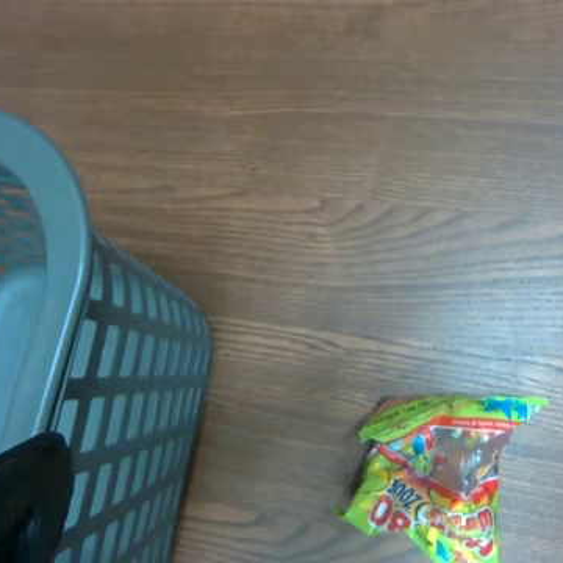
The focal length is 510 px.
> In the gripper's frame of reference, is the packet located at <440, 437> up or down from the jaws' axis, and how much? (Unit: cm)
down 20.4
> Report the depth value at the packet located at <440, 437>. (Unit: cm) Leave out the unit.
38.7
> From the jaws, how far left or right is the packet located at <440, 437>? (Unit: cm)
right 8.2
